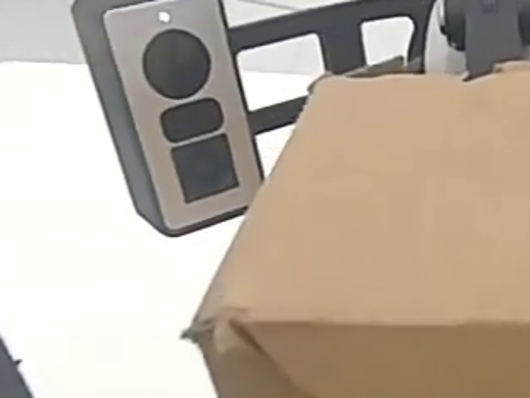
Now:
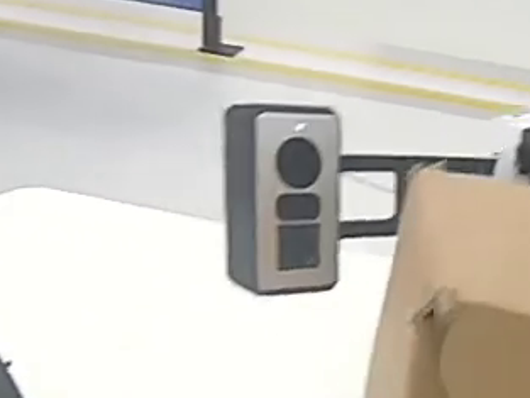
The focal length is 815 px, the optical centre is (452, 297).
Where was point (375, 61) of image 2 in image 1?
out of view
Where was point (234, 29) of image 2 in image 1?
out of view
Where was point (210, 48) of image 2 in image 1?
out of view
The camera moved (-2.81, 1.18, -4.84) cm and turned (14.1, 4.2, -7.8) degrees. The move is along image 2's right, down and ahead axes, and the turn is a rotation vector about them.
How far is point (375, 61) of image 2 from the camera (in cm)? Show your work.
Match in image 1: out of view, so can't triangulate
Depth ≈ 305.3 cm
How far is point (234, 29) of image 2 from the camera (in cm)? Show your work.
Match in image 1: out of view, so can't triangulate
Depth ≈ 302.2 cm
